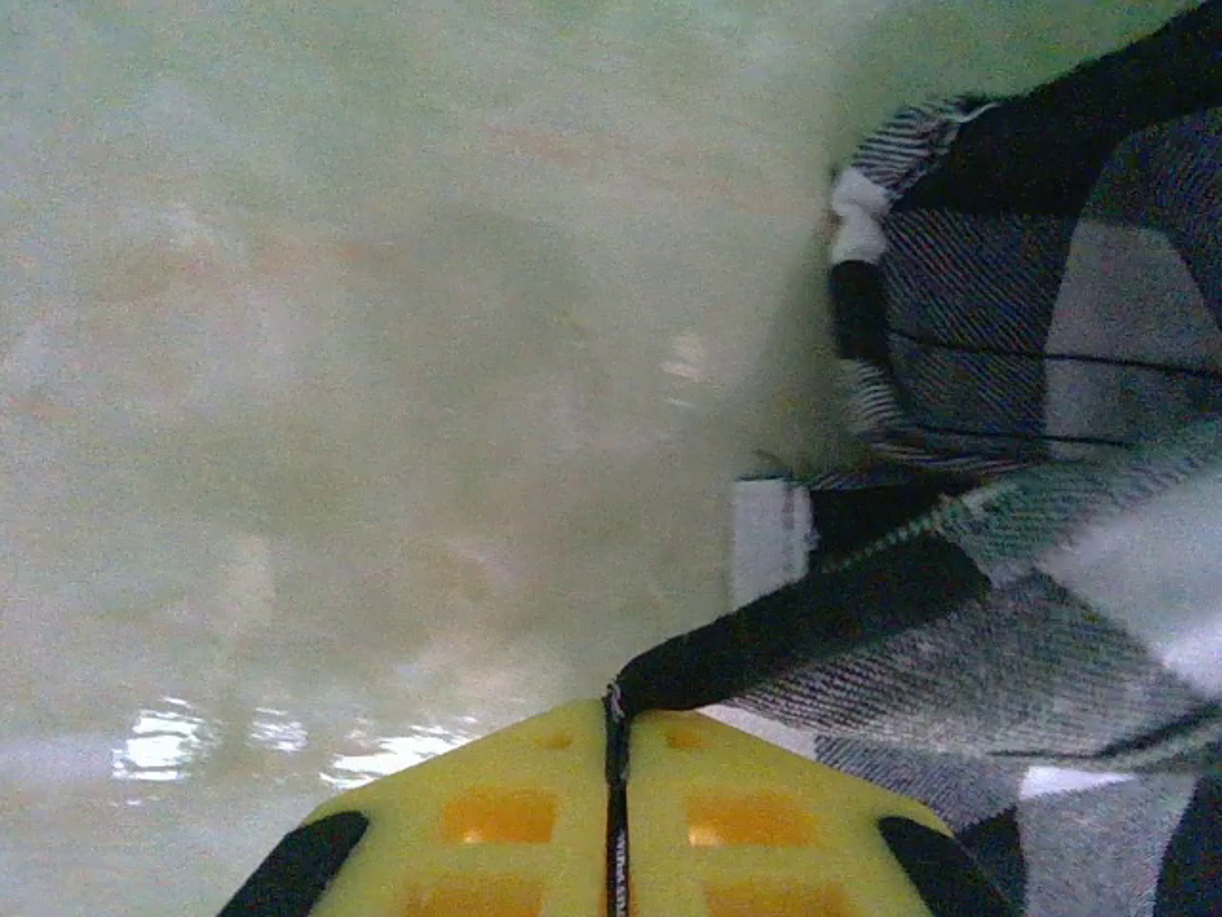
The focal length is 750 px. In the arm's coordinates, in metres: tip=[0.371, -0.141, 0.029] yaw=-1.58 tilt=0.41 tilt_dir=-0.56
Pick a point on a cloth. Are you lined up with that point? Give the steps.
Cloth: at (995, 648)
Where the gripper would land: (596, 642)
Error right in the image ≈ 0.034 m
Error up in the image ≈ 0.014 m
Image right, in the arm's axes = (cos(yaw), sin(yaw)) = (cos(-1.58), sin(-1.58)) = (-0.009, -1.000)
Image up, in the arm's axes = (-sin(yaw), cos(yaw)) = (1.000, -0.009)
Move = error right × image right + error up × image up = 0.034 × (-0.009, -1.000) + 0.014 × (1.000, -0.009) = (0.014, -0.034) m
New position = tip + move = (0.371, -0.141) + (0.014, -0.034) = (0.385, -0.175) m
Distance to move = √(0.014² + (-0.034)²) = 0.037 m
Lined up (within 0.02 m)? 0.037 ≥ 0.02, so no
